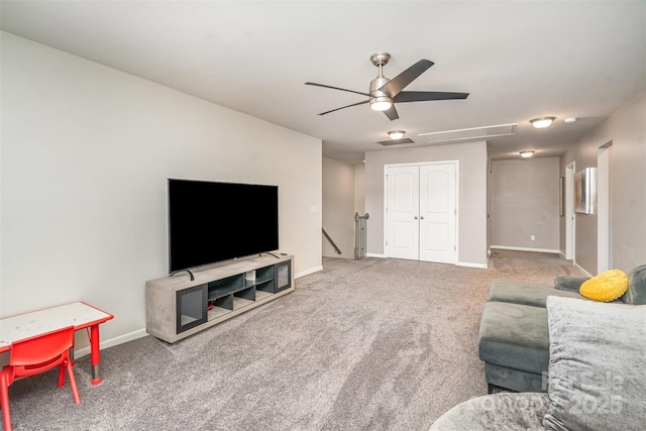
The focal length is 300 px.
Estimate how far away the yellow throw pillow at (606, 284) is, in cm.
216.6
